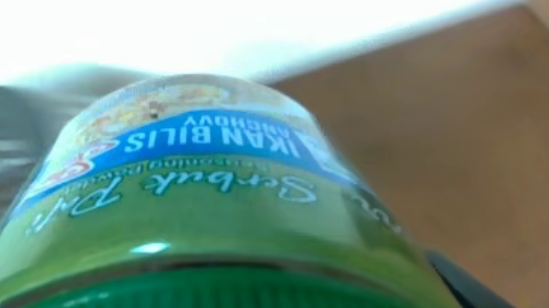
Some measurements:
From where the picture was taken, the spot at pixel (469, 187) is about 57cm away.
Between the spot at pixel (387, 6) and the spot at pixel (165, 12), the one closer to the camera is the spot at pixel (165, 12).
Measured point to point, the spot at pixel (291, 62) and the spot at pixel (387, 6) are 14cm apart.
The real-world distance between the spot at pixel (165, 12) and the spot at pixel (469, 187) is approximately 38cm.
